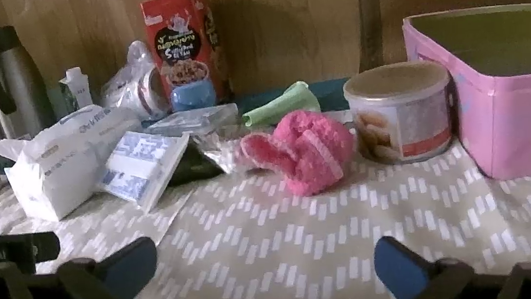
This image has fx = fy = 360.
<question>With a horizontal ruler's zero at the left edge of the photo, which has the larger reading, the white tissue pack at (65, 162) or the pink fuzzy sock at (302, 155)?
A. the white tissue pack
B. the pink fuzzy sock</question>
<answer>B</answer>
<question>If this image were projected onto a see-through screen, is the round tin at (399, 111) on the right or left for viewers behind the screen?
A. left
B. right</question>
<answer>A</answer>
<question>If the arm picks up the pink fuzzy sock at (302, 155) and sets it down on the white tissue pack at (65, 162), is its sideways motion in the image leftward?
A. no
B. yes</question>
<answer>B</answer>
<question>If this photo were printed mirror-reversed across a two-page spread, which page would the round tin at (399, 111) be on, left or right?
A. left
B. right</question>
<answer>A</answer>
